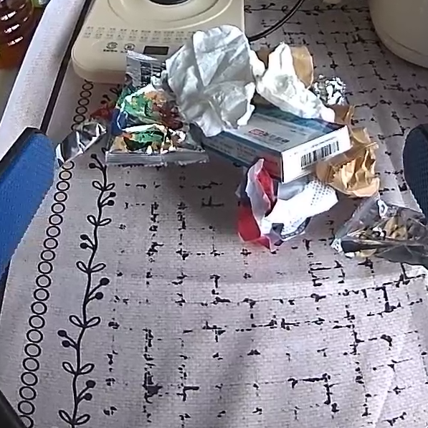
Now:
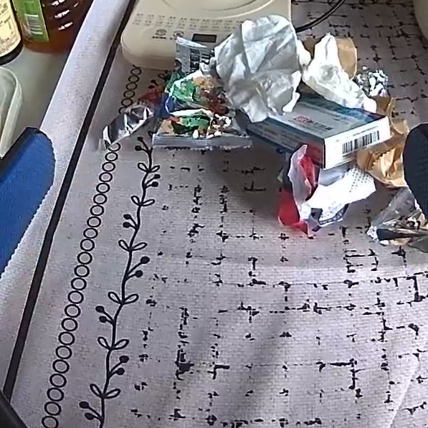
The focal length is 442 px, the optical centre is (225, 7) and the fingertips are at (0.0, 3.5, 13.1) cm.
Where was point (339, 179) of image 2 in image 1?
[299, 192]
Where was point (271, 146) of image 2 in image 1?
[227, 160]
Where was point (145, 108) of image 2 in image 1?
[97, 125]
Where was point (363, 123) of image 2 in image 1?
[321, 134]
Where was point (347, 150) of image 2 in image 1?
[305, 162]
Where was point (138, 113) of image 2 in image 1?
[90, 130]
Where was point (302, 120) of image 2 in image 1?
[258, 132]
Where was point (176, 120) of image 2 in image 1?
[129, 136]
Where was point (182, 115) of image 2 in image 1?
[134, 130]
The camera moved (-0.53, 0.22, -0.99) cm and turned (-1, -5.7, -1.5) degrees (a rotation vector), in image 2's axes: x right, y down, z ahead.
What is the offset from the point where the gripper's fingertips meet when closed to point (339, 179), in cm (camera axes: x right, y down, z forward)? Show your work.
In image 1: (299, 192)
Lens distortion: noticeable, but triangulation still works here
Without the rotation = (299, 192) rotated by (1, 5.7, 1.5) degrees = (340, 189)
Shift in y = 189 - 179 = 10 px
Pixels from centre = 189 - 7 = 182 px
Depth = (focal length · move down - pixels from centre · move ahead) / shift = (442 · 0.22 - 182 · (-0.99)) / 10 = (97.24 - (-180.18)) / 10 = 277.42 / 10 = 27.7 cm
Right of the camera ≈ 7.8 cm
Down from the camera ≈ 11.6 cm
Offset = (right, down, depth) - fingertips = (7.8, 11.6, 27.7) - (0.0, 3.5, 13.1) = (7.8, 8.1, 14.6) cm
Would the fingertips close on that exact spot? no
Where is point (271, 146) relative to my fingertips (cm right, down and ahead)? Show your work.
In image 1: (227, 160)
Lens distortion: small
Without the rotation = (227, 160) rotated by (1, 5.7, 1.5) degrees = (267, 153)
Shift in y = 153 - 146 = 7 px, too small to triangulate
Depth ≈ 32.6 cm
Right of the camera ≈ 3.5 cm
Down from the camera ≈ 10.6 cm
Offset = (right, down, depth) - fingertips = (3.5, 10.6, 32.6) - (0.0, 3.5, 13.1) = (3.5, 7.1, 19.5) cm
Would the fingertips close on that exact spot? no
